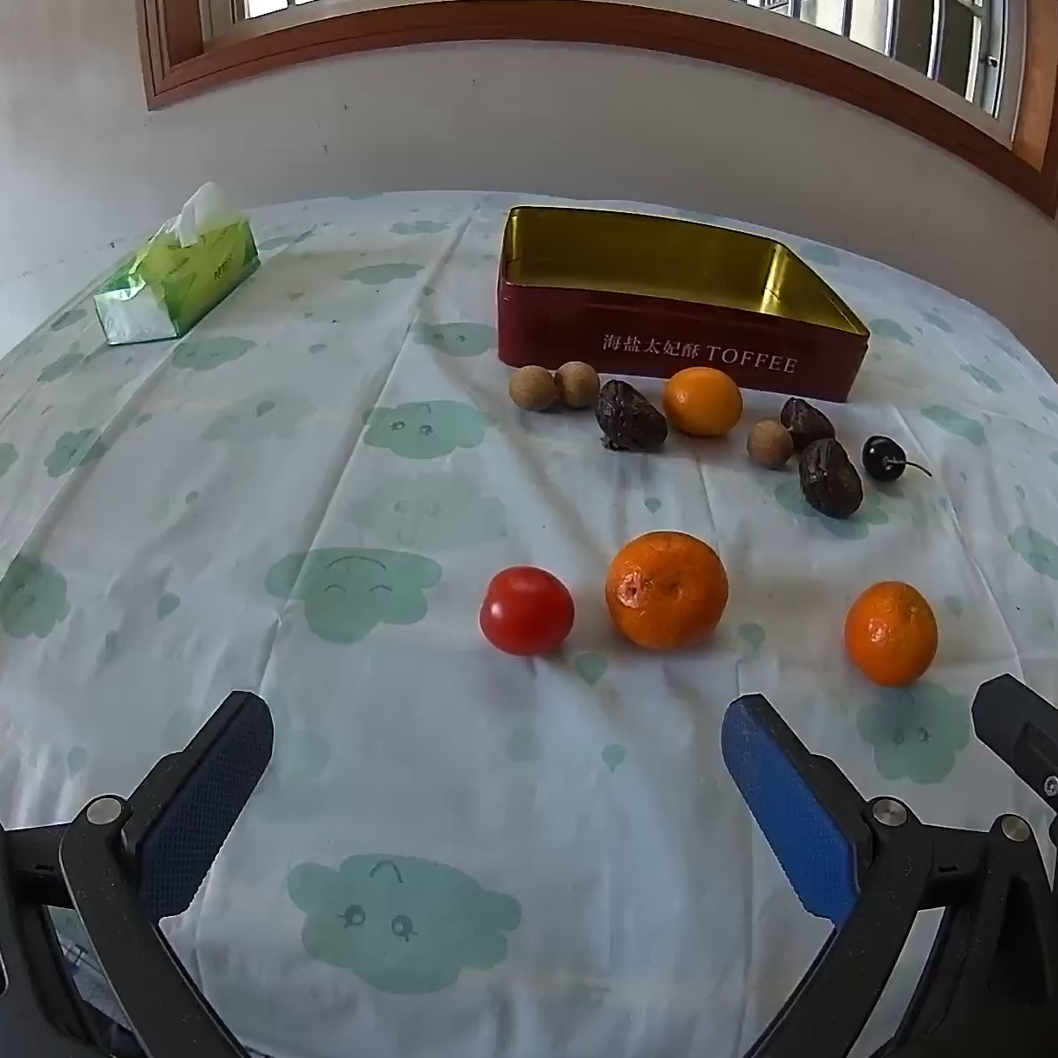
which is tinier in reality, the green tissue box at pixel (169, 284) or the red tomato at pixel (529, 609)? The red tomato
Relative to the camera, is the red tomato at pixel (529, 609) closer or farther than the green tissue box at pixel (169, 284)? Closer
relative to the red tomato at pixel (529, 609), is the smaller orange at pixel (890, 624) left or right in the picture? Right
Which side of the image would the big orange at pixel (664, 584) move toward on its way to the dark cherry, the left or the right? Right
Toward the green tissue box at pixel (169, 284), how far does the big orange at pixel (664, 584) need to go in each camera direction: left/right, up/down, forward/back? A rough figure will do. Left 12 inches, up 8 inches and forward 6 inches
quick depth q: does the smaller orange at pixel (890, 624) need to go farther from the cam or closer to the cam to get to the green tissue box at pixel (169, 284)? Farther
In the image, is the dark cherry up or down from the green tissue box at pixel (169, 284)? Down
